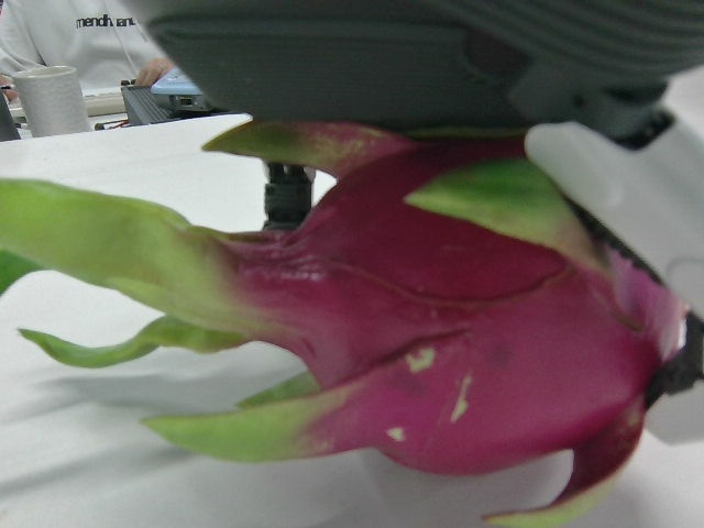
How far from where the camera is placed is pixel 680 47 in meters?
0.07

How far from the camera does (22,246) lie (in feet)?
0.36

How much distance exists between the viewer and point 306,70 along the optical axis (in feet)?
0.28

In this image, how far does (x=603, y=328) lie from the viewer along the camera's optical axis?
0.11 meters

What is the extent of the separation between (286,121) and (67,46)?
139.8 cm

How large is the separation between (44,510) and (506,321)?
0.15m

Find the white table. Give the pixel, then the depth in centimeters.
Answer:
[88,439], 17.6 centimeters

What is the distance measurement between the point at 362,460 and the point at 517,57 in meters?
0.13

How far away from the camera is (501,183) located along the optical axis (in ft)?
0.32

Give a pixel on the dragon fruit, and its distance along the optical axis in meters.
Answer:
(462, 364), 0.107 meters

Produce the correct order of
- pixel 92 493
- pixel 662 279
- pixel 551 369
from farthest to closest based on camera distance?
pixel 92 493, pixel 551 369, pixel 662 279

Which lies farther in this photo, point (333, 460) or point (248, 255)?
point (333, 460)

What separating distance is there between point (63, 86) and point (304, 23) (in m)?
0.80

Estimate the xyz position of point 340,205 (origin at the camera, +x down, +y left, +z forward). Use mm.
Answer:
(-13, 3, 115)

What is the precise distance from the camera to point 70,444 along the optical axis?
17.4cm

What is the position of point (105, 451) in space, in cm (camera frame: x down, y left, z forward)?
(6.4, 8.4, 17.1)

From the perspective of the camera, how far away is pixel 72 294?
254mm

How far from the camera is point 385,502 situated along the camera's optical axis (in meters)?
0.15

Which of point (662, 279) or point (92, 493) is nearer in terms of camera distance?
point (662, 279)
